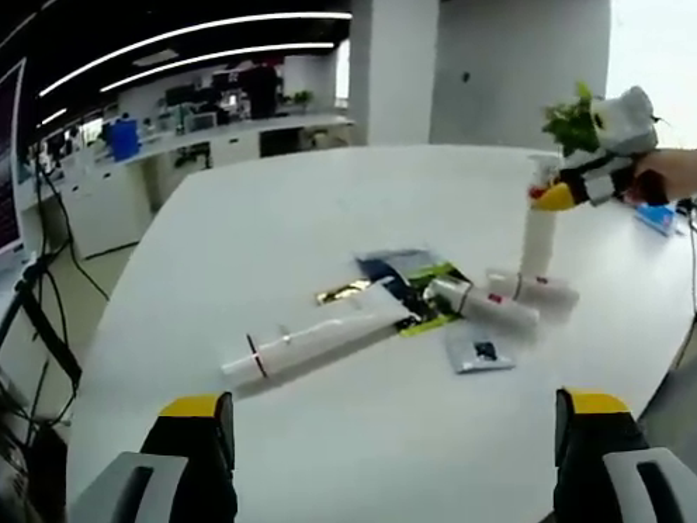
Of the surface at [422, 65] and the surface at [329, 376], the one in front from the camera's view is the surface at [329, 376].
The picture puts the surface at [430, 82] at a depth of 2.5 m.
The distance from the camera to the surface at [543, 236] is 0.3 m.
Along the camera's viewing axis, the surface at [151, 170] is 2.3 m out.
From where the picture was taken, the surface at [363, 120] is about 2.7 m away.
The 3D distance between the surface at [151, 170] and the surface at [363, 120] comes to 2.2 m.
